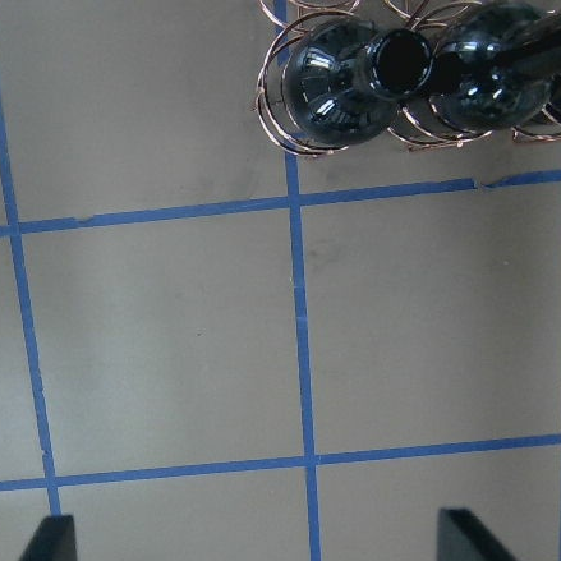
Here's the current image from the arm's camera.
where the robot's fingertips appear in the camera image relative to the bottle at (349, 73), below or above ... below
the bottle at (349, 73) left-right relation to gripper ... right
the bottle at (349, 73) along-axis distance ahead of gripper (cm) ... 16.5
